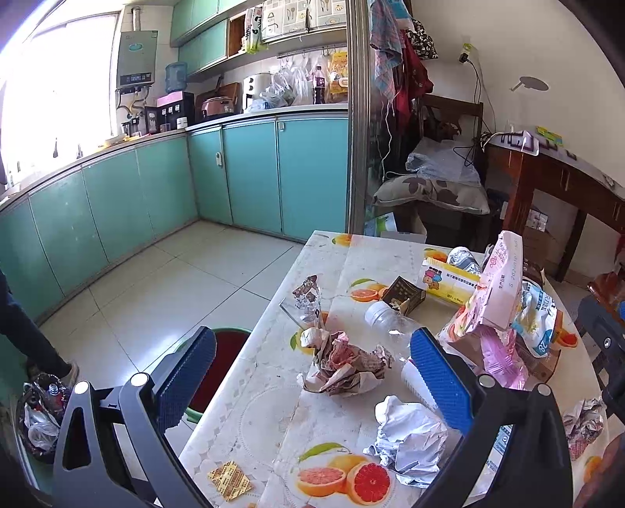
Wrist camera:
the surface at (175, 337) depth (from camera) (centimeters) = 79.8
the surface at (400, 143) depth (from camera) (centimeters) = 107.2
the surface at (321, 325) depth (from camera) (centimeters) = 28.7
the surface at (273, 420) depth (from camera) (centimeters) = 18.6
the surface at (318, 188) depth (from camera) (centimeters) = 114.9
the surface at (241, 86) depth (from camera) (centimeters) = 154.9
